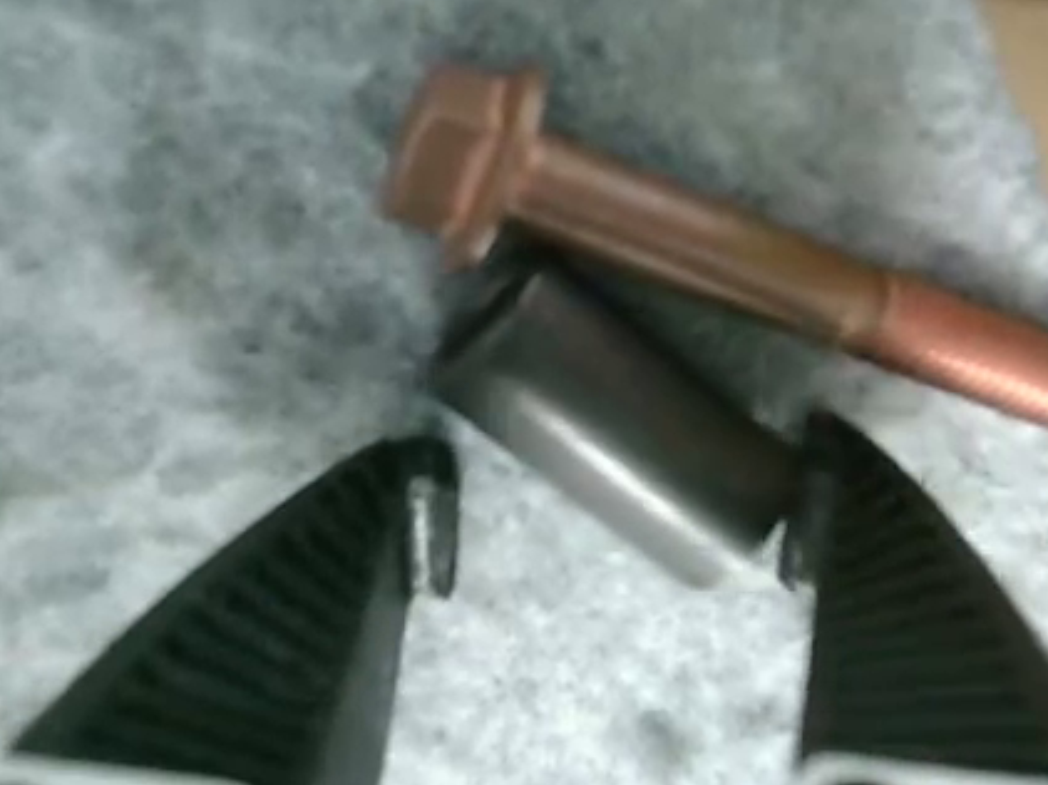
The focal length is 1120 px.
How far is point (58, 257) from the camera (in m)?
0.099
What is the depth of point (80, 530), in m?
0.109
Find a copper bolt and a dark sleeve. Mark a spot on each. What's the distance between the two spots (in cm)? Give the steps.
Copper bolt: pixel (723, 254), depth ~ 9.5 cm
Dark sleeve: pixel (612, 428), depth ~ 9.6 cm
Gap in the image plane ~ 1.8 cm
Depth gap = 9.6 - 9.5 = 0.1 cm
Total distance = sqrt(gap in the image plane**2 + depth gap**2) = sqrt(1.8**2 + 0.1**2) = 1.8 cm
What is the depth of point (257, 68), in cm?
9.4
